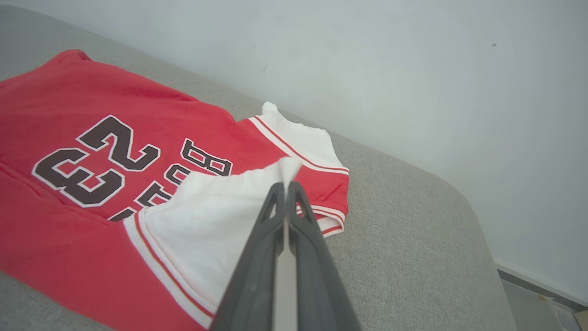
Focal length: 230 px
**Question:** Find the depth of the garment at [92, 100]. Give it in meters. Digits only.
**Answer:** 0.256

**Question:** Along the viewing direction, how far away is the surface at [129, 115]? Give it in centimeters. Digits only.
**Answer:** 26.0

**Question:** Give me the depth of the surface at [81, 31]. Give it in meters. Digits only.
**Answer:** 0.382

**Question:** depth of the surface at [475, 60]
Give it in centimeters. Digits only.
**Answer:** 40.0

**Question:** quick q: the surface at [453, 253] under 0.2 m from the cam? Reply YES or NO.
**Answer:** NO

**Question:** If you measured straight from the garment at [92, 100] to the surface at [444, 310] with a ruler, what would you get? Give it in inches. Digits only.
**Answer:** 18.0

